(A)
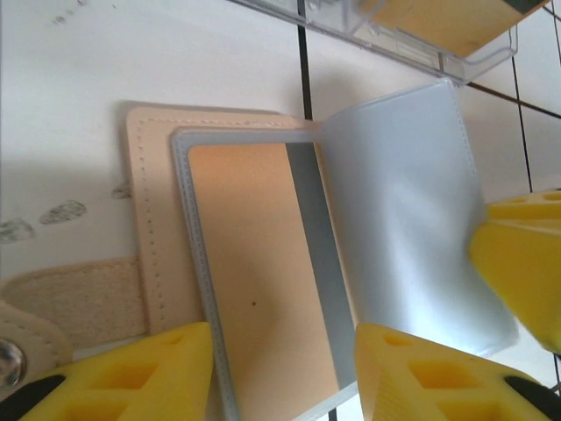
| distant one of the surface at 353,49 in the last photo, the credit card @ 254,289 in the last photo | surface at 353,49 in the last photo |
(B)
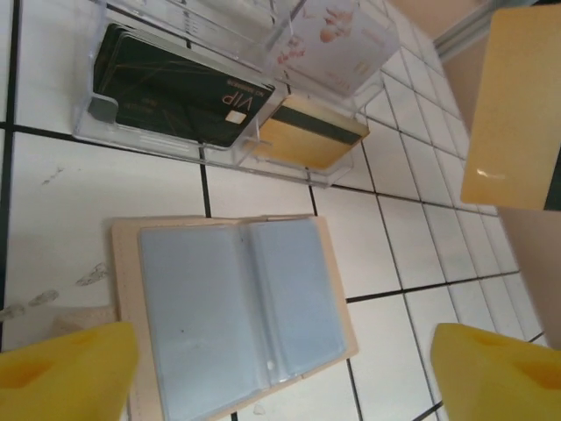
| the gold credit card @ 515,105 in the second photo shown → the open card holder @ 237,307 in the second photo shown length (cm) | 17 |
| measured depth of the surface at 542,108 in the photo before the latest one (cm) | 27 |
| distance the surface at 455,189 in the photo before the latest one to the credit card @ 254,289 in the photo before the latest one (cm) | 8 |
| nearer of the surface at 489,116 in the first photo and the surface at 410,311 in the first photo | surface at 410,311 in the first photo |
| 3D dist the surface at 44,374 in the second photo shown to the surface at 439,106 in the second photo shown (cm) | 66 |
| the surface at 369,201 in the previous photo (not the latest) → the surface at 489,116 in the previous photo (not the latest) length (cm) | 16 |
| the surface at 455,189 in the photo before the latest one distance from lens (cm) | 12 |
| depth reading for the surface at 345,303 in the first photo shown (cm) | 13 |
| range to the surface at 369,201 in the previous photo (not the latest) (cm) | 12 |
